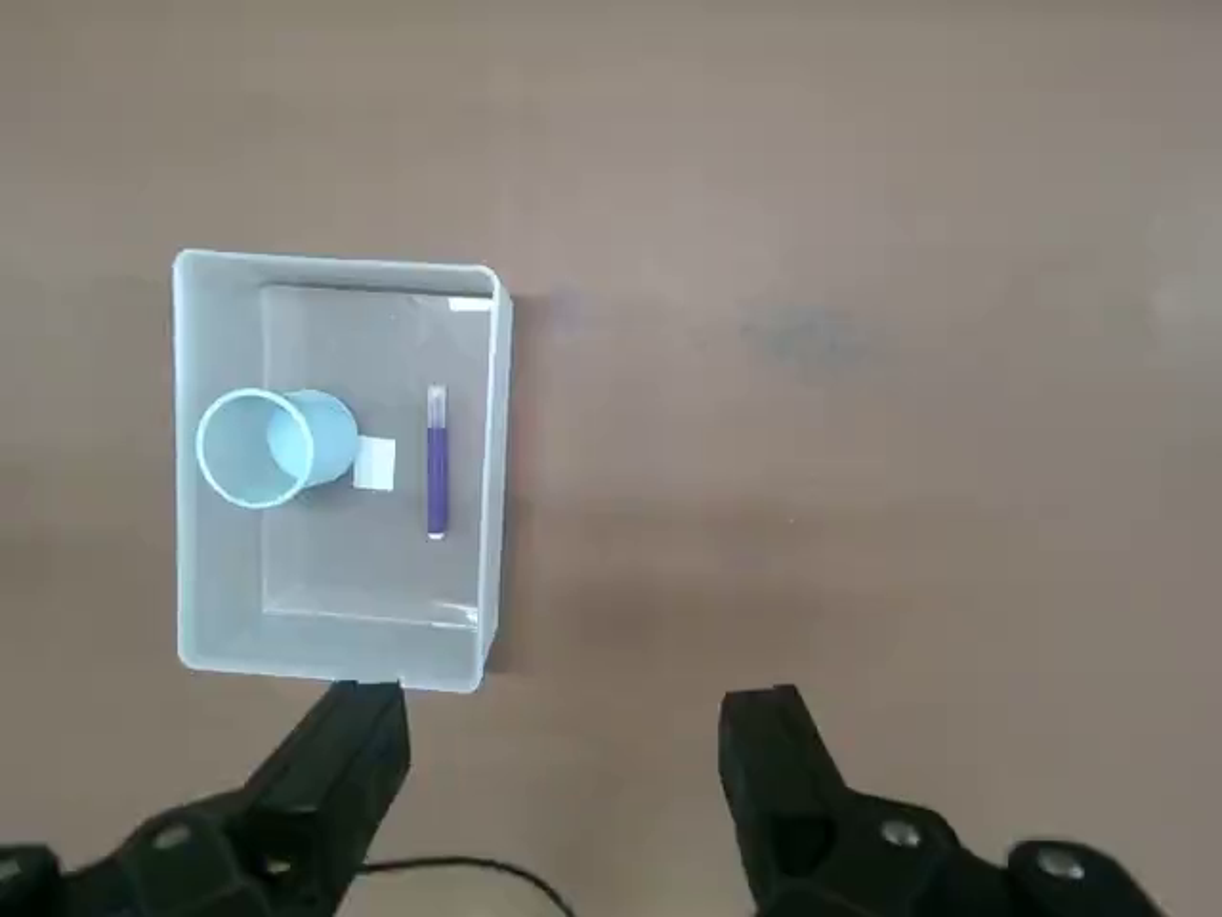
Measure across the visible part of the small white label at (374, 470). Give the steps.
Actual size ~ 4.6 cm
Edge pixels: (374, 438), (374, 490)
Size in pixels = 490 - 438 = 52 px
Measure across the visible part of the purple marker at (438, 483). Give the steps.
Actual size ~ 13.2 cm
Edge pixels: (438, 386), (438, 537)
Size in pixels = 537 - 386 = 151 px
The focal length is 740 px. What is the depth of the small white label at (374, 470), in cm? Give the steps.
Distance = focal length * actual size / size in pixels = 740 * 4.6 / 52 = 65.5 cm
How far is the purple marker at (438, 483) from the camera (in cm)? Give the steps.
Distance = focal length * actual size / size in pixels = 740 * 13.2 / 151 = 64.7 cm
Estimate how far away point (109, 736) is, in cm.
69.9
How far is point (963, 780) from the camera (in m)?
0.668
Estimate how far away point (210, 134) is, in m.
0.621
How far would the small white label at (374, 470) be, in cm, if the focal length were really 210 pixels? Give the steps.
Distance = focal length * actual size / size in pixels = 210 * 4.6 / 52 = 18.6 cm
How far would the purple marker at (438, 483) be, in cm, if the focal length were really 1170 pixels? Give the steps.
Distance = focal length * actual size / size in pixels = 1170 * 13.2 / 151 = 102.3 cm
